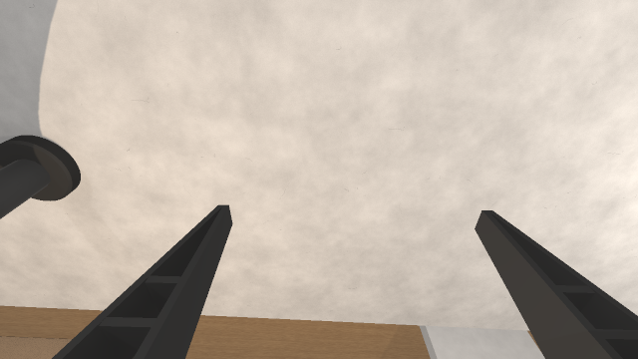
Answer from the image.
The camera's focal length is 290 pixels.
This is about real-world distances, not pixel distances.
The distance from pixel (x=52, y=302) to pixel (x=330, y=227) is 21.0 inches.
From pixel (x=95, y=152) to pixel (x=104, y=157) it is 0.5 inches.
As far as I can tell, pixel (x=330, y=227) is 18.1 inches from the camera.
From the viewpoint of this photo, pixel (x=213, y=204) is 16.9 inches away.
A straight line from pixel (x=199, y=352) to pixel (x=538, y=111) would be 81.7 inches long.
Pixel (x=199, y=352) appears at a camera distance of 69.8 inches.
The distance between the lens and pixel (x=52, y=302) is 20.9 inches.
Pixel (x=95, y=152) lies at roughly 14.9 inches from the camera.
